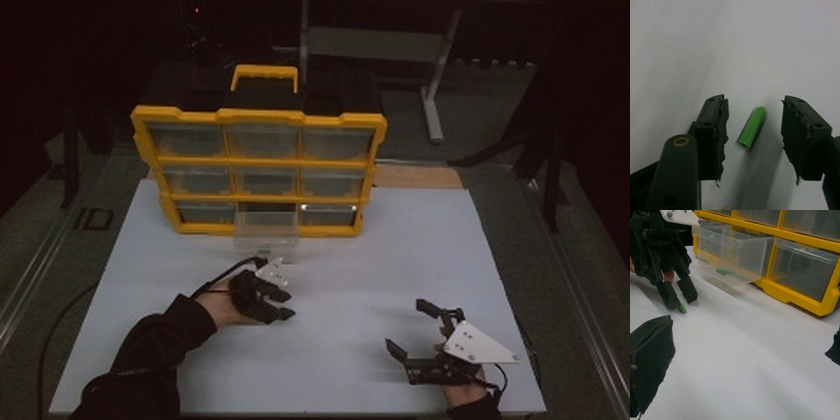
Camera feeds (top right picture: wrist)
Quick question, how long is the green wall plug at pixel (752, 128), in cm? 2.6 cm
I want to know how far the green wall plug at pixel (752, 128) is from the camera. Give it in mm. 111 mm
